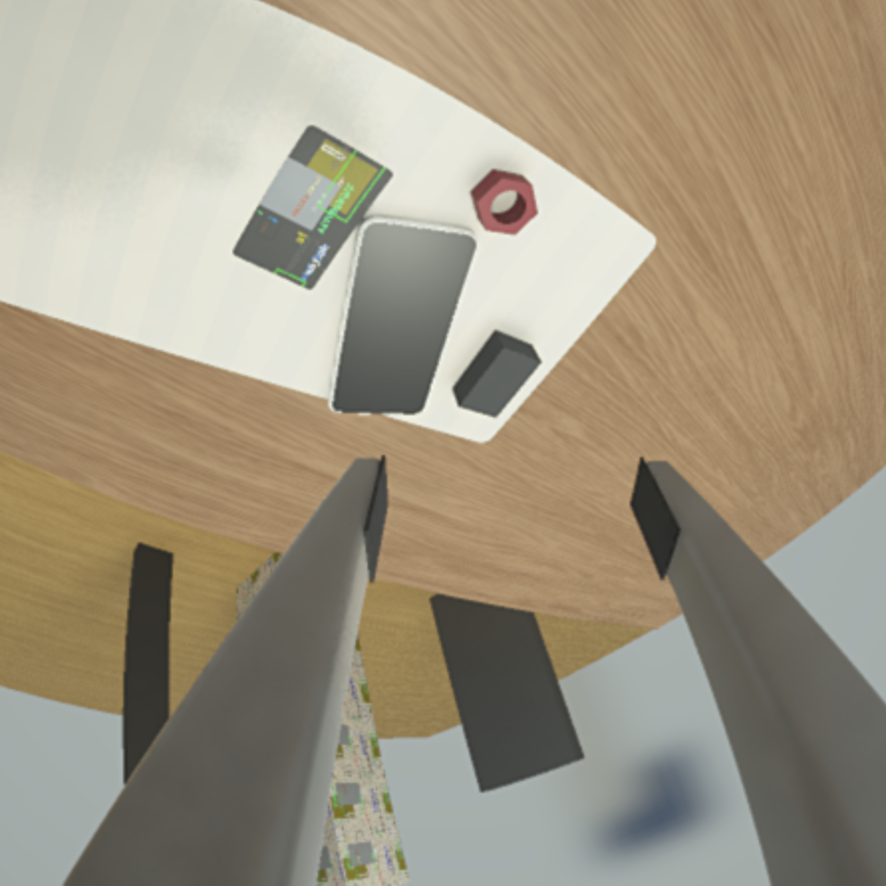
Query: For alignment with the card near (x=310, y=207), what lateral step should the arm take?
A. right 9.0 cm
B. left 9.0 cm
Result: B
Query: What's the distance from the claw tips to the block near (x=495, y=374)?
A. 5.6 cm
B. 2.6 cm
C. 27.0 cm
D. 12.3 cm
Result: C
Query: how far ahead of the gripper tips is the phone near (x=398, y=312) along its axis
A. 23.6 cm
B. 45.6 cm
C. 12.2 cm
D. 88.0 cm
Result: A
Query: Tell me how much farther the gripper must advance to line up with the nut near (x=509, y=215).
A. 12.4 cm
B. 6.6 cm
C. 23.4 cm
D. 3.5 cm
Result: C
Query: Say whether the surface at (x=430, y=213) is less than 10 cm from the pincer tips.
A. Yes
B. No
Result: B
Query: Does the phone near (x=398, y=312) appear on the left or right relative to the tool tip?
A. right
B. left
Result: B
